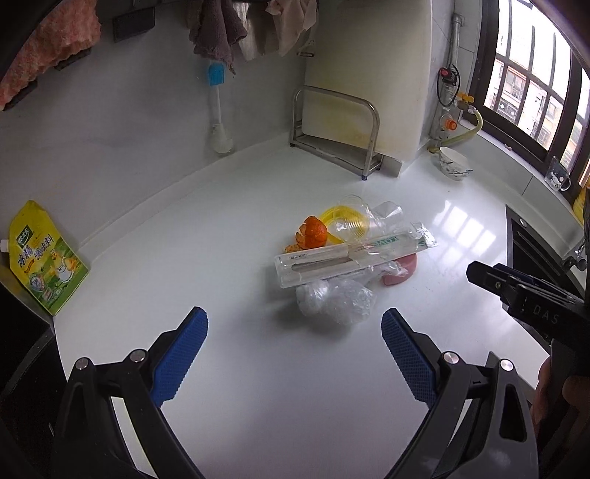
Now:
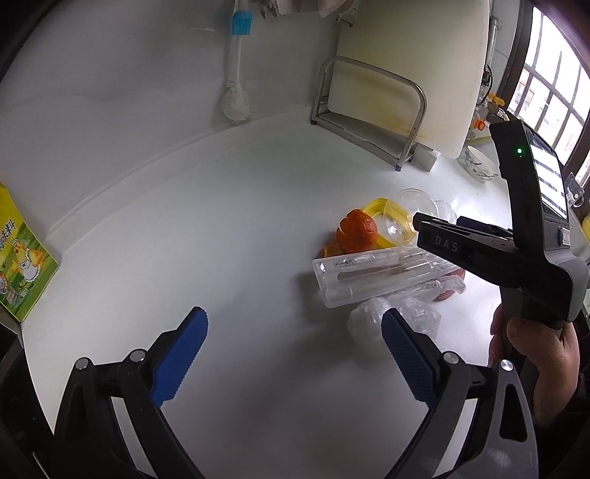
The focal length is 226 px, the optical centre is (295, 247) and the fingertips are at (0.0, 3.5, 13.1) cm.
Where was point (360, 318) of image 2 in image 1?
[302, 294]
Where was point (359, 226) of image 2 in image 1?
[312, 229]
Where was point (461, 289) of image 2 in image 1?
[394, 271]
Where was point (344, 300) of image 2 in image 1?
[294, 283]
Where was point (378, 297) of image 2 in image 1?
[322, 279]
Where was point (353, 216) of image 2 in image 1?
[308, 221]
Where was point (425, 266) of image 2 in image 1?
[366, 256]
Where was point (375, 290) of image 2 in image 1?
[320, 275]
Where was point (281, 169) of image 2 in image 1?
[259, 189]
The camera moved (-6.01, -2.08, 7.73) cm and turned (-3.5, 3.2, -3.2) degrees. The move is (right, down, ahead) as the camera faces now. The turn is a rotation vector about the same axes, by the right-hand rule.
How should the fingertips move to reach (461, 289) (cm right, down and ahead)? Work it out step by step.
Same point in image 1: (394, 271)
Lens distortion: too large to triangulate
Estimated depth ≈ 19.2 cm
Right of the camera ≈ 18.0 cm
Down from the camera ≈ 4.6 cm
From the fingertips = (right, down, depth) - fingertips = (18.0, 4.6, 19.2) - (0.0, 3.5, 13.1) = (18.0, 1.1, 6.1) cm
Between the fingers? no
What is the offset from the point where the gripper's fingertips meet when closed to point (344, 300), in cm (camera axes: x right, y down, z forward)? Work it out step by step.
Same point in image 1: (294, 283)
Lens distortion: small
Without the rotation = (294, 283) rotated by (3.5, -3.2, 3.2) degrees = (280, 269)
Disparity in x = 280 - 344 = -64 px
Pixels from centre = 280 - 295 = -15 px
Depth = (focal length × move right - pixels from centre × move ahead) / disparity = (226 × (-6.01) - (-15) × 7.73) / (-64) = (-1358.26 - (-115.95)) / (-64) = -1242.31 / (-64) = 19.4 cm
Right of the camera ≈ 4.4 cm
Down from the camera ≈ 4.8 cm
From the fingertips = (right, down, depth) - fingertips = (4.4, 4.8, 19.4) - (0.0, 3.5, 13.1) = (4.4, 1.3, 6.3) cm
Between the fingers? no
